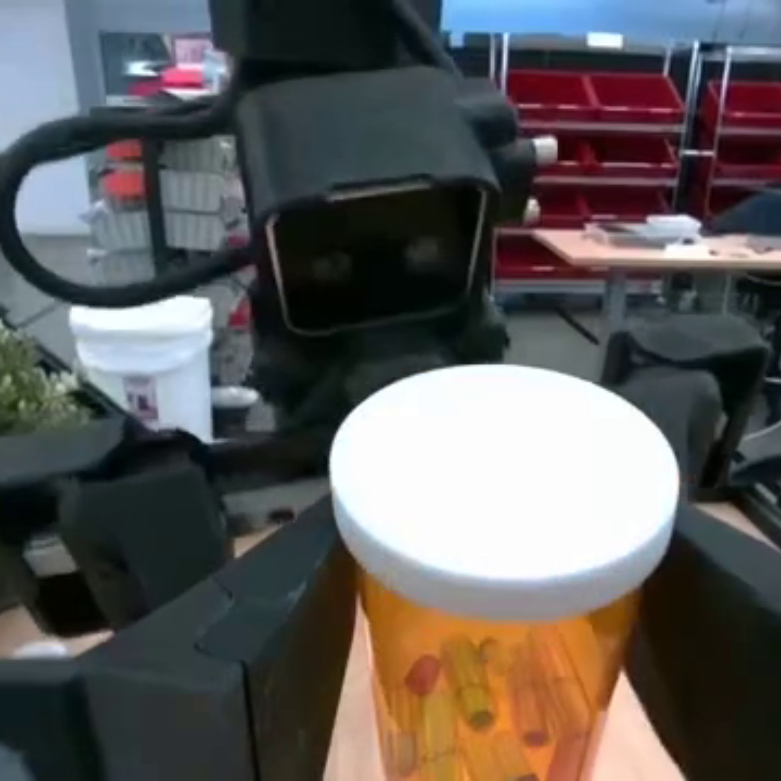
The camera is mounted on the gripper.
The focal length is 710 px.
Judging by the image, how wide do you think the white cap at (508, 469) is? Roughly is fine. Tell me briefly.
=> Looks like 4 cm.
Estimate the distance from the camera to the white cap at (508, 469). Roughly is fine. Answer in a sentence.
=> It's about 9 cm away.
